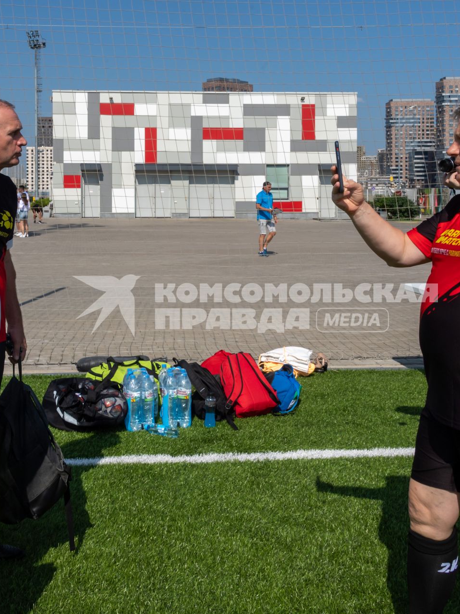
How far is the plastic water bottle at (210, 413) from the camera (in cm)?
533.2
